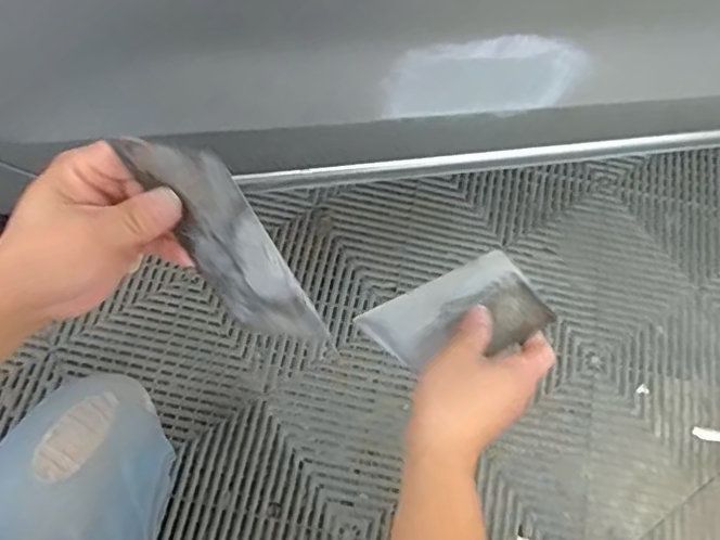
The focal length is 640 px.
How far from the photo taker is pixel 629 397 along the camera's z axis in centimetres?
86.1

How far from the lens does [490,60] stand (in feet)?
1.612

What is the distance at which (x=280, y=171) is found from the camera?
1.982 feet

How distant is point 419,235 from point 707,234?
1.431ft

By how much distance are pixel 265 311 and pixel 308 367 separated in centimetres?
52.3

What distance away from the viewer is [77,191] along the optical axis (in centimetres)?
32.6

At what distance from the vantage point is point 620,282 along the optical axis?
3.053 feet

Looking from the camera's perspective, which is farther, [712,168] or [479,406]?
[712,168]

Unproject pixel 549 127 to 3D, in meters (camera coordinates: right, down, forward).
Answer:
(0.173, -0.131, 0.585)

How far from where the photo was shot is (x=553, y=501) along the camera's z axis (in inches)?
31.99

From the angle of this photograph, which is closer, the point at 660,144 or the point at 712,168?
the point at 660,144

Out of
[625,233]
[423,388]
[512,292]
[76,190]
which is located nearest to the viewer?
[76,190]

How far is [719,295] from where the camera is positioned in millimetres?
924

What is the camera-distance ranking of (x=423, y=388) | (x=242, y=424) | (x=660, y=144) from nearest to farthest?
(x=423, y=388), (x=660, y=144), (x=242, y=424)

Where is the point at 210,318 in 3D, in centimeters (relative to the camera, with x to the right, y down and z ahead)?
(-20.6, 6.7, 88.1)

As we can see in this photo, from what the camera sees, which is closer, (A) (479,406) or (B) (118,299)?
(A) (479,406)

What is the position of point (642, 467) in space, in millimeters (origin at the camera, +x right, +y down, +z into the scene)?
(363, 254, 819)

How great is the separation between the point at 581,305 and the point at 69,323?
71.1 cm

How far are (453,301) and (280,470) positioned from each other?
444mm

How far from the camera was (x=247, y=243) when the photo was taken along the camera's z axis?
0.315 meters

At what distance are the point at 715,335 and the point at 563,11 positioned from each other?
1.675ft

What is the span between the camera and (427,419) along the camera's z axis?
398 mm

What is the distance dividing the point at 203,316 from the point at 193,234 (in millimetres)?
563
